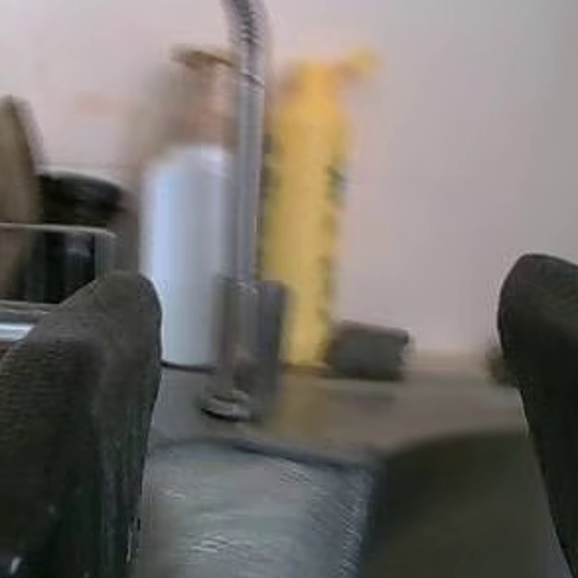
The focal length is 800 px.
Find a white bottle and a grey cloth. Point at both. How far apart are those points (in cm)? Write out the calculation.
White bottle: at (188, 184), depth: about 46.5 cm
Grey cloth: at (253, 533), depth: about 31.3 cm
Offset in the image plane: about 15.2 cm
Depth offset = 46.5 - 31.3 = 15.2 cm
Distance = sqrt(offset in the image plane^2 + depth offset^2) = sqrt(15.2^2 + 15.2^2) = 21.5 cm
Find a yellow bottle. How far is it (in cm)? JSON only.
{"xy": [306, 160], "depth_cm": 48.5}
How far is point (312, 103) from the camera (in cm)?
48.7
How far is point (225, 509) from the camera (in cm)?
32.8
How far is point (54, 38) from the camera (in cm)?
51.0
